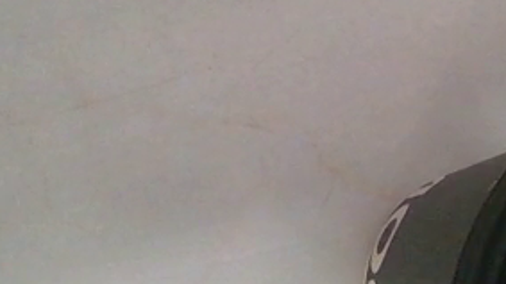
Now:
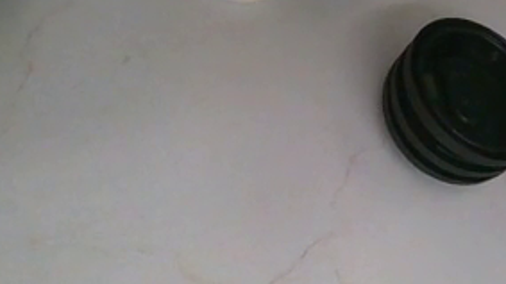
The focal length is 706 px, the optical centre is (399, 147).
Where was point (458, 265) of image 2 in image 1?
out of view
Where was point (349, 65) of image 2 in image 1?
out of view
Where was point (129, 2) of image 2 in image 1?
out of view
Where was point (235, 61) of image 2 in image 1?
out of view
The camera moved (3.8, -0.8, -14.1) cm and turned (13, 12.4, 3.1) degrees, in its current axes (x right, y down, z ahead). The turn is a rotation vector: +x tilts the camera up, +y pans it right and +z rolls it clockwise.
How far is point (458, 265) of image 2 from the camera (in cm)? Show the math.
Match in image 1: out of view, so can't triangulate
Depth ≈ 39.8 cm
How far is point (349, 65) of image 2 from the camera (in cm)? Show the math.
Match in image 1: out of view, so can't triangulate
Depth ≈ 40.3 cm
